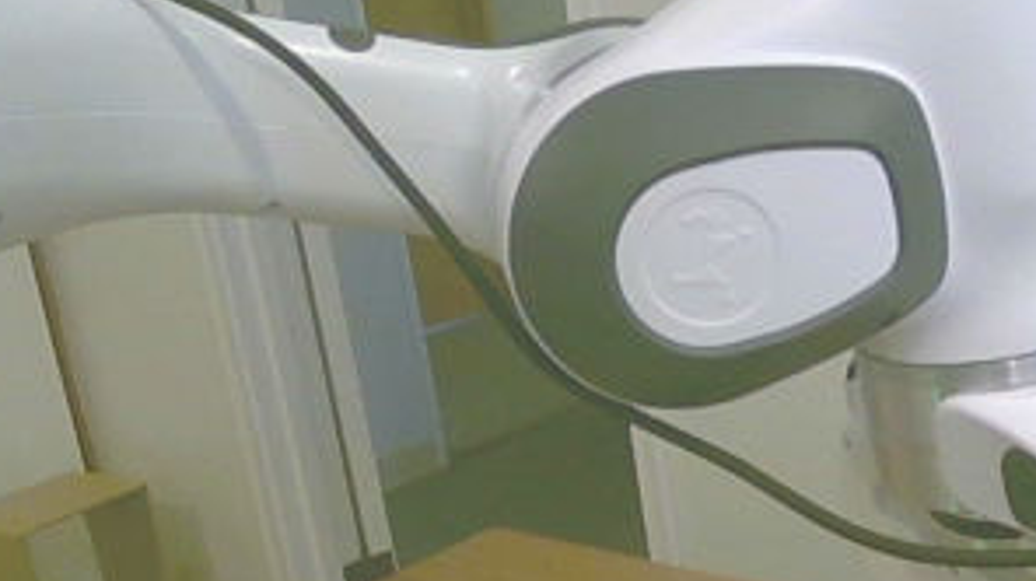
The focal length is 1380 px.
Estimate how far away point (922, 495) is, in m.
0.40
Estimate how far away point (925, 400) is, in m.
0.38
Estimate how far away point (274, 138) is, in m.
0.42
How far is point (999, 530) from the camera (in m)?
0.40
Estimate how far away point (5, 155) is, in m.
0.34
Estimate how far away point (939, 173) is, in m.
0.34
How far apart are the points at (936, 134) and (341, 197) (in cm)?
19.1
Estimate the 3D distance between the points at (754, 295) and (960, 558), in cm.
15.1
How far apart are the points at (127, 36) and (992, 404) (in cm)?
25.8
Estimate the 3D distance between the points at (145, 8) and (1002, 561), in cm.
29.8
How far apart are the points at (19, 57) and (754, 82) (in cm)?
18.1
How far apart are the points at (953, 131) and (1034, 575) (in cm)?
14.0
